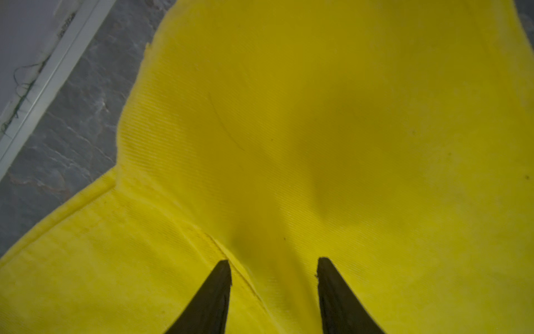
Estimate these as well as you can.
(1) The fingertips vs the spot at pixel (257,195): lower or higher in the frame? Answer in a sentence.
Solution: The fingertips are lower in the frame.
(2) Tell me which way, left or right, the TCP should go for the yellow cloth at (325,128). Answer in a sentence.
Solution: In this image, the yellow cloth at (325,128) sits on the gripper's right.
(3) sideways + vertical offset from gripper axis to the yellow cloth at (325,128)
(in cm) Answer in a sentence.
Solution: The alignment correction needed for the yellow cloth at (325,128) in the gripper's own frame is 3.2cm right and 5.7cm up.
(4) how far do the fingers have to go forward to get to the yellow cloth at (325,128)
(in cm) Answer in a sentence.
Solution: The gripper's remaining advance to be level with the yellow cloth at (325,128) is 4.3cm.
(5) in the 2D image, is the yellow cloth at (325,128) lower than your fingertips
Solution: No.
